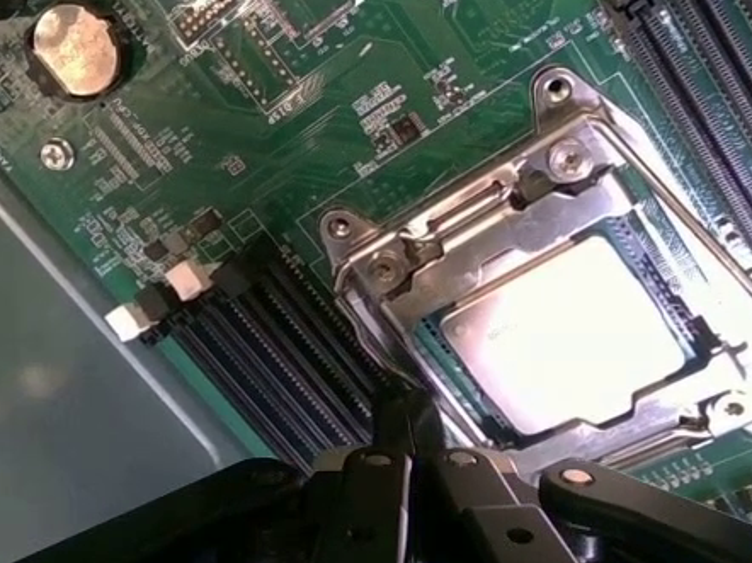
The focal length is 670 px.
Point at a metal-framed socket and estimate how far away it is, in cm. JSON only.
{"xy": [558, 189], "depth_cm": 13.8}
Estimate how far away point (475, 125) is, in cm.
14.2
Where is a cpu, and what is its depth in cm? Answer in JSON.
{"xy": [567, 334], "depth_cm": 14.8}
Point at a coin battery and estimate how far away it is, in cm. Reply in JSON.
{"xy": [79, 48], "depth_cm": 14.6}
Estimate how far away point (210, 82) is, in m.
0.149
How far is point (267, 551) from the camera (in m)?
0.095
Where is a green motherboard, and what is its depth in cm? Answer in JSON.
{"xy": [405, 12], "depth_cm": 13.6}
